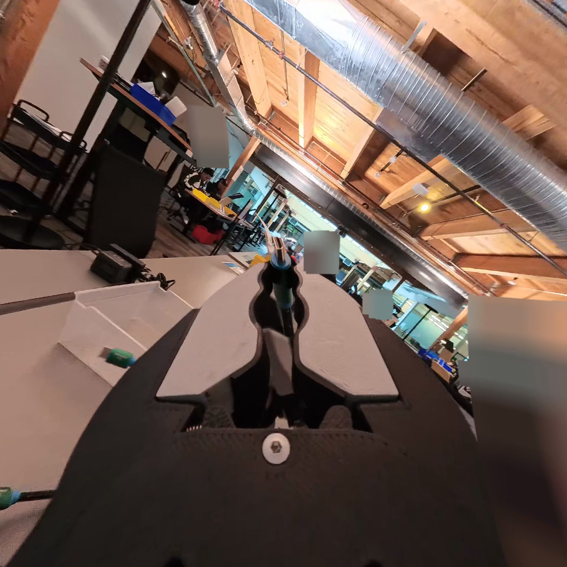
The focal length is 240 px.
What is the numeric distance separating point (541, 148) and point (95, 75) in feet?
14.01

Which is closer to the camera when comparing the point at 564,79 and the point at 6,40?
the point at 564,79

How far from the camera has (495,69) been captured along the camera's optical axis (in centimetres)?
166.3

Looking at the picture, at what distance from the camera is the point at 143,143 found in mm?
2684

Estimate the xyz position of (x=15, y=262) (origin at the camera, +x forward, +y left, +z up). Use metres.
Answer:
(0.489, 0.551, 0.044)

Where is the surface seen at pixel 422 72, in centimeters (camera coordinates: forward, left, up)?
(187.5, -109.5, 166.3)

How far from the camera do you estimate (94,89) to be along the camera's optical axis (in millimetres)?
4037

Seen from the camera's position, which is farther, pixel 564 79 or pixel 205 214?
pixel 205 214

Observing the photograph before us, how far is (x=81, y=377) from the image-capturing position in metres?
0.38

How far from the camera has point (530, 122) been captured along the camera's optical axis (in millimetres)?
2047

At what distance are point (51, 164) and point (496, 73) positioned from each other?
11.253 ft

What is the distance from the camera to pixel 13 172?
232.8cm

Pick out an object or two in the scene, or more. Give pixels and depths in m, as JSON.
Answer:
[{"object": "silver duct", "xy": [445, 128], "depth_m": 2.005}, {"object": "black power adapter", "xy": [115, 265], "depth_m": 0.619}, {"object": "HDMI plug", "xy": [280, 277], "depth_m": 0.127}, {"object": "white table", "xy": [46, 383], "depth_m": 0.339}]

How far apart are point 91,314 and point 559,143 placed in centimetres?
392.1

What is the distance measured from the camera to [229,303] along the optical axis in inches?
3.83

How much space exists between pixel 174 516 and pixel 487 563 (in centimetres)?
5.1

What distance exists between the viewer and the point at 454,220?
4.92 meters

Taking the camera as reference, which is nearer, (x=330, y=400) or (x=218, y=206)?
(x=330, y=400)
